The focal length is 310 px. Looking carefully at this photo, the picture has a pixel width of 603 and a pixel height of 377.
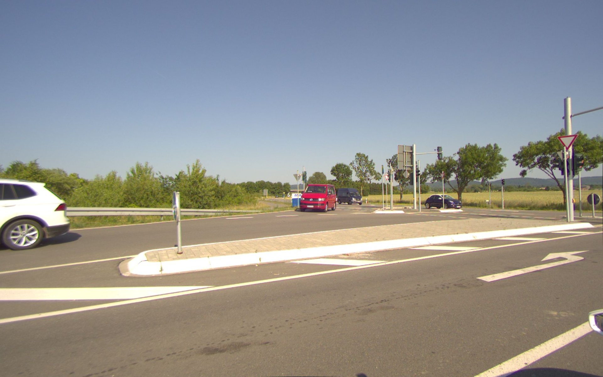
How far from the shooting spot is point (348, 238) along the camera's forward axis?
26.3ft

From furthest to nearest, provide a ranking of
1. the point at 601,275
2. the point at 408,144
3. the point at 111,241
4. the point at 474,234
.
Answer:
the point at 408,144 > the point at 474,234 > the point at 111,241 > the point at 601,275

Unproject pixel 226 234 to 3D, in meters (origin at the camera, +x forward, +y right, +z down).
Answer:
(9.36, -2.33, 1.28)

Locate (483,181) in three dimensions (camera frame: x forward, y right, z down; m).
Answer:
(46.06, 26.83, -1.37)

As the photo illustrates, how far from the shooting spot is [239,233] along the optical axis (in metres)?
9.53

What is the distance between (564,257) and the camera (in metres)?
6.80

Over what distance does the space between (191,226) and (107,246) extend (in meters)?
3.85

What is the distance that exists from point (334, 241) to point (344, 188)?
42.3m

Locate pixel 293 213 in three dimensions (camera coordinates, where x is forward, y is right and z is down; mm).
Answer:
(17663, -606, 1227)

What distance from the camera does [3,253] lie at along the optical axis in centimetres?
666

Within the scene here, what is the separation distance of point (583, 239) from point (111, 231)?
1435cm

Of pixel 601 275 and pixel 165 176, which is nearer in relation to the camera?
pixel 601 275

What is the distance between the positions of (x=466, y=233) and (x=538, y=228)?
3923 mm

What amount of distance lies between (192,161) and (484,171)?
41653 millimetres

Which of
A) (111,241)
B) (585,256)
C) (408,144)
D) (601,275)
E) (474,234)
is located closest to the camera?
(601,275)

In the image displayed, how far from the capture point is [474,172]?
46.3 m

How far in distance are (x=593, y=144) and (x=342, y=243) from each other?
1662 inches

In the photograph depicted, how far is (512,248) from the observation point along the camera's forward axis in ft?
25.0

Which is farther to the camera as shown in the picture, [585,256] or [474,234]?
[474,234]

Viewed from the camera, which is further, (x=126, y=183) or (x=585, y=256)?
(x=126, y=183)

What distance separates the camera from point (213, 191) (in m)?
40.3

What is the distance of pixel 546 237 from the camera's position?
933 centimetres

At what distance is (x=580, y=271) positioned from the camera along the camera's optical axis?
5685 millimetres
